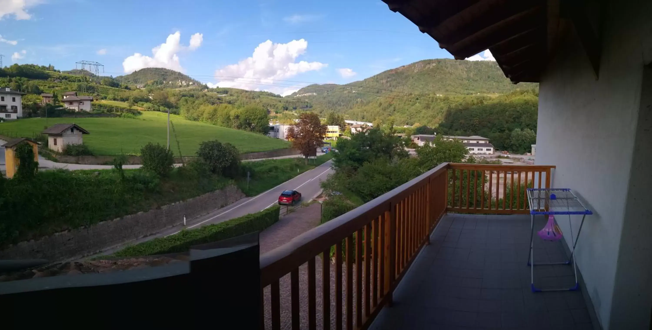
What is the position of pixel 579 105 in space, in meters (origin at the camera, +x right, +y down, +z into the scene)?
(2.34, -0.55, 3.47)

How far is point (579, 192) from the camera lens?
342 centimetres

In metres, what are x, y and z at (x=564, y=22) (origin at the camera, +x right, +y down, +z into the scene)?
(2.40, -1.43, 3.79)

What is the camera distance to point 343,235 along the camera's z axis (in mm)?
1718

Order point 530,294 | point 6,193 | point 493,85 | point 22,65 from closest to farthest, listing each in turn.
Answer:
1. point 530,294
2. point 6,193
3. point 22,65
4. point 493,85

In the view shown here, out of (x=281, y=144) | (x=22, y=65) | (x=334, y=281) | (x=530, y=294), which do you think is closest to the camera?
(x=334, y=281)

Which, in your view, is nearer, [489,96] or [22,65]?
[22,65]

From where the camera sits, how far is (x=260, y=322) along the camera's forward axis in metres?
1.02

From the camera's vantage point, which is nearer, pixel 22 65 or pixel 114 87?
pixel 22 65

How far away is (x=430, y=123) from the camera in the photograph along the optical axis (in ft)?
215

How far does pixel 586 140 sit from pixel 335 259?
2.67 m

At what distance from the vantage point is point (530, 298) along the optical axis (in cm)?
294

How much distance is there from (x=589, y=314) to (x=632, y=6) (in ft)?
6.61

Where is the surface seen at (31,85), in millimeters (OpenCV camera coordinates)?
(-32070, -8624, 41000)

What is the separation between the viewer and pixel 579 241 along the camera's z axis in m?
3.31

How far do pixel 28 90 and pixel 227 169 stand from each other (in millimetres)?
24310

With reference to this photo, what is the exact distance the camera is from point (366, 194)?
883 inches

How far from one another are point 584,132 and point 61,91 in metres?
59.3

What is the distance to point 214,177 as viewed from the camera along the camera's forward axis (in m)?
31.5

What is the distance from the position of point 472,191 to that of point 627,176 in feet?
33.8

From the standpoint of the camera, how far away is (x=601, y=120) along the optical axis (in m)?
2.70

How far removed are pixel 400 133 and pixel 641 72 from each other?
47006 millimetres

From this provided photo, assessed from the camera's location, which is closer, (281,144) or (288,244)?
(288,244)
